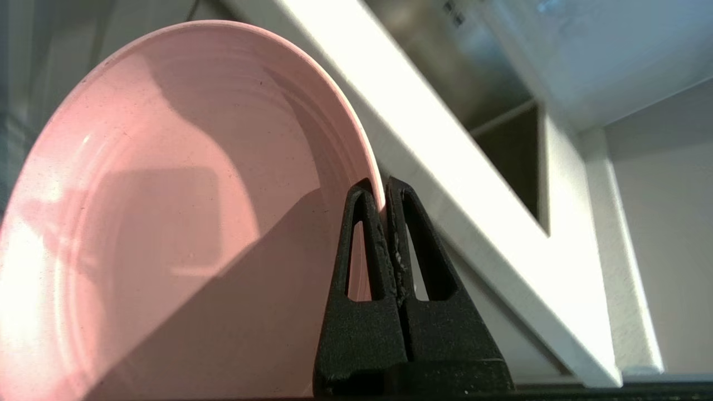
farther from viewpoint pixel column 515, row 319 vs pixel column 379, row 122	pixel column 515, row 319
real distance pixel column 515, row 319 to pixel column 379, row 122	0.284 m
